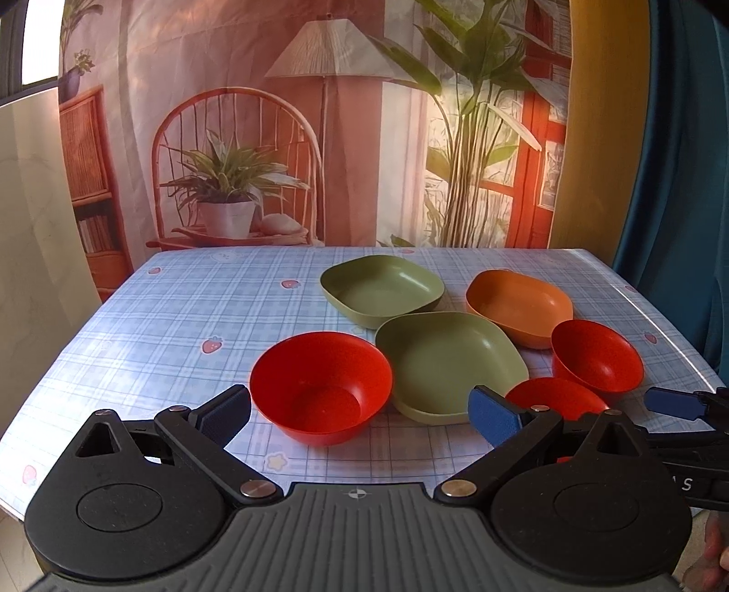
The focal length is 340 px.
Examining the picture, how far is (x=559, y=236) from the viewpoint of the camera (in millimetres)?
684

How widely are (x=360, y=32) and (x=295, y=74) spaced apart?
14.9 cm

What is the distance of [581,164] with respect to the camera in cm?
63.0

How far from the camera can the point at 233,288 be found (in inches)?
19.26

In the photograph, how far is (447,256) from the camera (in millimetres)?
595

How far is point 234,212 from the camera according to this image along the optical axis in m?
0.694

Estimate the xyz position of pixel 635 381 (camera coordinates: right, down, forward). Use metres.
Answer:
(0.290, 0.080, 0.260)

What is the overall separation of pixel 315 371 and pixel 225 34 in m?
0.663

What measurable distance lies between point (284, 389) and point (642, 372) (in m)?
0.368

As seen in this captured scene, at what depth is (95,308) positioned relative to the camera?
36.06 inches

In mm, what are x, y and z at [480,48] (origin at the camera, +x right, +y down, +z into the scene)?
(233, -486, 479)

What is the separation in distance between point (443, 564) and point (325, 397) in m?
0.276

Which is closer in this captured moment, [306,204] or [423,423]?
[423,423]

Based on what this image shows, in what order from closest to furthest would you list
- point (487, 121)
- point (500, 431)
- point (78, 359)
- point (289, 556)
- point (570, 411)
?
1. point (289, 556)
2. point (500, 431)
3. point (570, 411)
4. point (78, 359)
5. point (487, 121)

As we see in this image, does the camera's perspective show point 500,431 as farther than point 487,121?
No

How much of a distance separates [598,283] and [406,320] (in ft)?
1.369

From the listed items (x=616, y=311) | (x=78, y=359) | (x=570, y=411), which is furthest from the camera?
(x=616, y=311)

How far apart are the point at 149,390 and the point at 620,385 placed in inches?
20.23

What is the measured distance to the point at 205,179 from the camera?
2.159 ft

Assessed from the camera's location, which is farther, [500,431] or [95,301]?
[95,301]

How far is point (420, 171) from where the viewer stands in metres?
0.637

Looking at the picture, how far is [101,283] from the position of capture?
83.4 centimetres

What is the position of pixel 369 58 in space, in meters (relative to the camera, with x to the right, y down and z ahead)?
(0.023, -0.456, 0.512)
